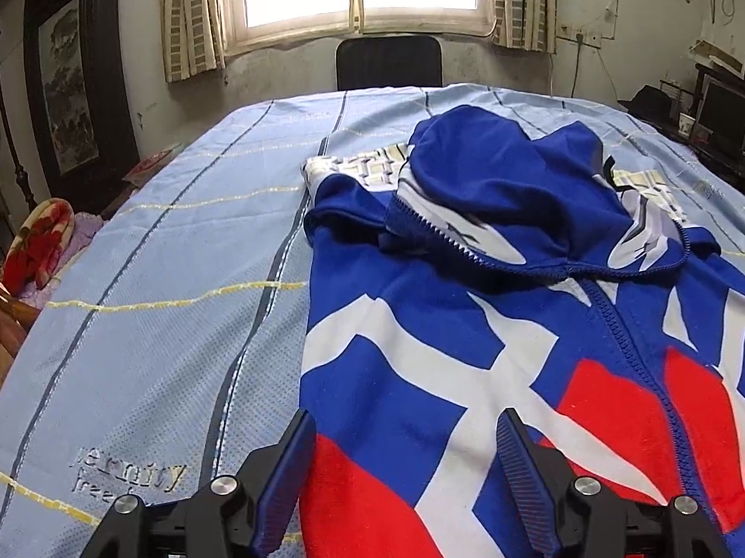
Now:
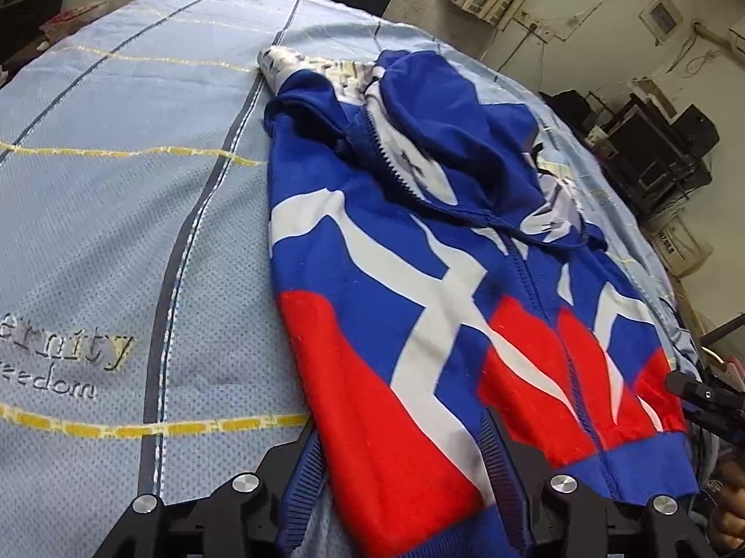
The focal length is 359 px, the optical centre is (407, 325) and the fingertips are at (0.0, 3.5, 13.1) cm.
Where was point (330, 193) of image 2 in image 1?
[370, 299]
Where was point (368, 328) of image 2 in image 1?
[398, 447]
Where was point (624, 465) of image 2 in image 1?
out of view
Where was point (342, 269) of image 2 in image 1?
[372, 386]
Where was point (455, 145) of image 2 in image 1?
[499, 198]
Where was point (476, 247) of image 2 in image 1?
[548, 309]
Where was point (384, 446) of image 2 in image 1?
out of view
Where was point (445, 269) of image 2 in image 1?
[498, 353]
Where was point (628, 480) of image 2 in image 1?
out of view
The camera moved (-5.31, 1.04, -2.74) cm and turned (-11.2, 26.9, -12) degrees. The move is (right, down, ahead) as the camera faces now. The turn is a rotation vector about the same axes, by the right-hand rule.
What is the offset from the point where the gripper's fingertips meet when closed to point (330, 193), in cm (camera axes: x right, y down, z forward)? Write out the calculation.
Match in image 1: (370, 299)
Lens distortion: small
Corrected for the turn = (370, 299) rotated by (11.2, -26.9, 12) degrees = (188, 185)
Parallax in x = 188 - 330 = -142 px
Pixels from centre = 188 - 407 = -219 px
Depth = (focal length * move right - pixels from centre * move ahead) / parallax = (359 * (-5.31) - (-219) * (-2.74)) / (-142) = (-1906.29 - 600.06) / (-142) = -2506.35 / (-142) = 17.7 cm
Right of the camera ≈ -4.1 cm
Down from the camera ≈ -7.0 cm
Offset = (right, down, depth) - fingertips = (-4.1, -7.0, 17.7) - (0.0, 3.5, 13.1) = (-4.1, -10.5, 4.6) cm
Would the fingertips close on that exact spot? no
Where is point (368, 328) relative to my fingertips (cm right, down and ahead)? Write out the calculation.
Match in image 1: (398, 447)
Lens distortion: small
Corrected for the turn = (398, 447) rotated by (11.2, -26.9, 12) degrees = (197, 360)
Parallax in x = 197 - 368 = -171 px
Pixels from centre = 197 - 407 = -210 px
Depth = (focal length * move right - pixels from centre * move ahead) / parallax = (359 * (-5.31) - (-210) * (-2.74)) / (-171) = (-1906.29 - 575.4) / (-171) = -2481.69 / (-171) = 14.5 cm
Right of the camera = (x - centre x) * depth / focal length = (368 - 407) * 14.5 / 359 = -1.6 cm
Down from the camera = (y - centre y) * depth / focal length = (328 - 325) * 14.5 / 359 = 0.1 cm
Offset = (right, down, depth) - fingertips = (-1.6, 0.1, 14.5) - (0.0, 3.5, 13.1) = (-1.6, -3.4, 1.4) cm
Would the fingertips close on that exact spot? no
